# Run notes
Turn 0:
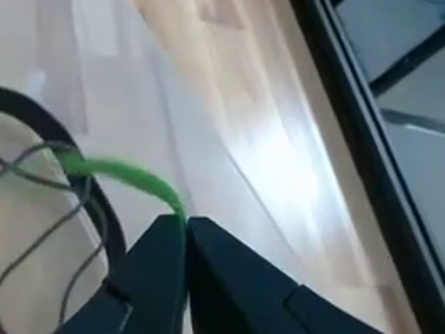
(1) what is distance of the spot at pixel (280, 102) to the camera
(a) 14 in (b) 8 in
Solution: a
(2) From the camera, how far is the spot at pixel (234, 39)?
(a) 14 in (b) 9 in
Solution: a
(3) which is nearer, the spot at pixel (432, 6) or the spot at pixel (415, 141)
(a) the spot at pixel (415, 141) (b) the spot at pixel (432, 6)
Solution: a
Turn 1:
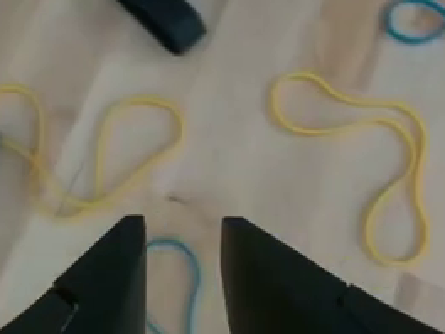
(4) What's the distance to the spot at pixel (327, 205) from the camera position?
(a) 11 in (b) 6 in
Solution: a
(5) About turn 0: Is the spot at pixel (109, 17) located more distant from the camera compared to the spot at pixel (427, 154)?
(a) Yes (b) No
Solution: b
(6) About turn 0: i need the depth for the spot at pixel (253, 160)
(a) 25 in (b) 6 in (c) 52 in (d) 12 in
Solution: d
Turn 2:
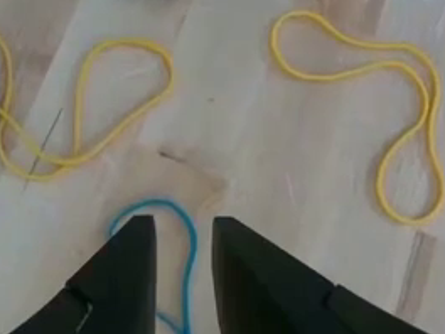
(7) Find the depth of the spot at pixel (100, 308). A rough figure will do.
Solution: 3 in
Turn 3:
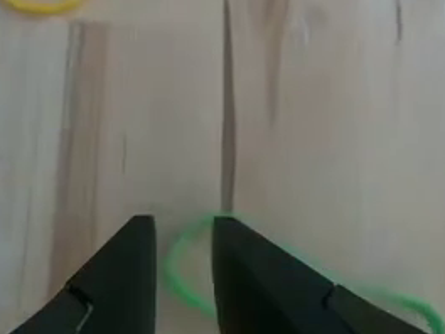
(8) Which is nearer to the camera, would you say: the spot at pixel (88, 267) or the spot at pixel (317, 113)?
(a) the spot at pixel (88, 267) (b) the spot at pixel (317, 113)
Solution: a
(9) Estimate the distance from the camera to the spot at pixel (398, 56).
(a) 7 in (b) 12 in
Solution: a
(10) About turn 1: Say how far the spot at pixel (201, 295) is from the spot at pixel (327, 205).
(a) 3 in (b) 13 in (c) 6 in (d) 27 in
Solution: a
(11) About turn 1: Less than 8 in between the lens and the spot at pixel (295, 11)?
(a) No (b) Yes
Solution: a
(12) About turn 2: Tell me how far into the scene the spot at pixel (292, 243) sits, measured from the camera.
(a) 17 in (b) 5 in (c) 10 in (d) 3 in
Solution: c
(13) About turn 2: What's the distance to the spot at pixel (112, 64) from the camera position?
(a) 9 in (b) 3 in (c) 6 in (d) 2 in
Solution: a
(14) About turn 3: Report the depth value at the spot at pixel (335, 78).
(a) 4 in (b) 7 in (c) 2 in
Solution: b
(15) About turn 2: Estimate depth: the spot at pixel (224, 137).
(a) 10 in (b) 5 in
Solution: a
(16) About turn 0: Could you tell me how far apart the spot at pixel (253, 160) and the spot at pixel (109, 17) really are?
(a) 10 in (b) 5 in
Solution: b
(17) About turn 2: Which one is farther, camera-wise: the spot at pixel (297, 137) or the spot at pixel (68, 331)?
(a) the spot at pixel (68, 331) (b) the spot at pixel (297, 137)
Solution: b
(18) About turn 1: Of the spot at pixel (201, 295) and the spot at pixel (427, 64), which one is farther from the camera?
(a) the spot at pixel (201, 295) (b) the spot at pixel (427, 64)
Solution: b
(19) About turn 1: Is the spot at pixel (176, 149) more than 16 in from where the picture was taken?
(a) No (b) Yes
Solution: a
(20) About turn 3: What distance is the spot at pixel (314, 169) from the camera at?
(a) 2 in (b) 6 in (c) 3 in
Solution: b
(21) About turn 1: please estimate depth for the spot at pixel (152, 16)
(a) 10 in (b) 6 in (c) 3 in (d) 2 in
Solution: a
